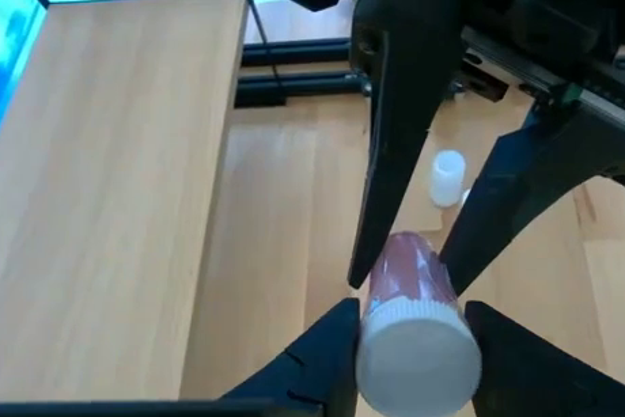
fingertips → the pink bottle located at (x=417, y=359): 1.9 cm
